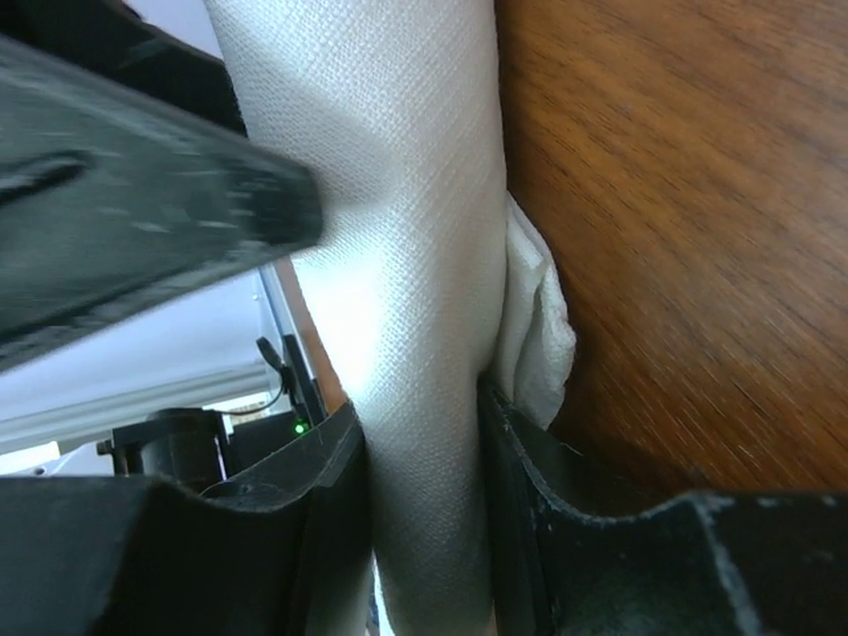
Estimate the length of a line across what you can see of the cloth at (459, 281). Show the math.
Actual size ≈ 5.3 cm
Opposite edges: (317, 324), (549, 255)
Size in pixels = √((549 − 317)² + (324 − 255)²) = 242 px
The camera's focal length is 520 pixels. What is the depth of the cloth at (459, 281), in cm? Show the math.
Depth = focal length × actual size ÷ size in pixels = 520 × 5.3 ÷ 242 = 11.4 cm
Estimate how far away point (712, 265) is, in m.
0.078
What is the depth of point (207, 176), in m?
0.075
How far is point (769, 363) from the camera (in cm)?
7.3
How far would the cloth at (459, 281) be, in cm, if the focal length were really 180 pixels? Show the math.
Depth = focal length × actual size ÷ size in pixels = 180 × 5.3 ÷ 242 = 3.9 cm
